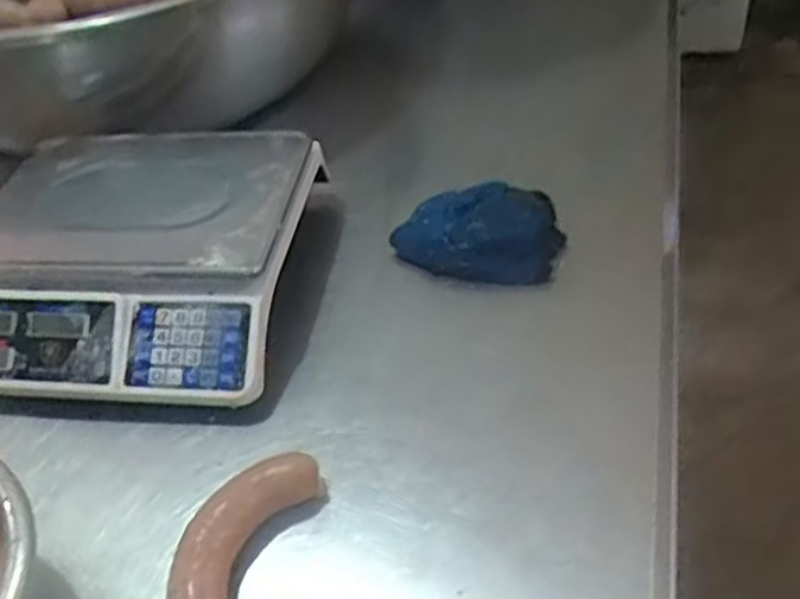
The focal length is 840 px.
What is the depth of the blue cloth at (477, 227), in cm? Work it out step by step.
Opposite edges: (394, 229), (565, 246)
Actual size ~ 17.8 cm
Size in the image = sqrt((565 - 394)**2 + (246 - 229)**2) = 172 px
Depth = focal length * actual size / size in the image = 840 * 17.8 / 172 = 86.9 cm
